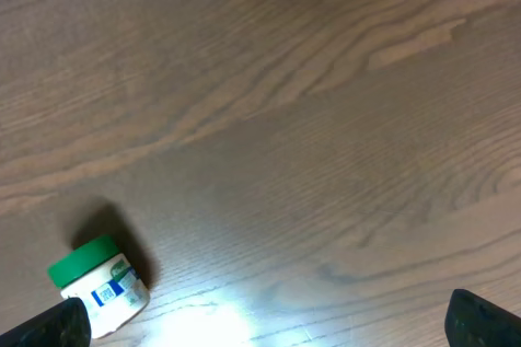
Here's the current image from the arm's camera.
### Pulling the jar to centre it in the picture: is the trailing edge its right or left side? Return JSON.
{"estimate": "left"}

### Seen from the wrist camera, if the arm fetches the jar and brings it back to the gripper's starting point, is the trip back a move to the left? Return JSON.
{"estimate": "no"}

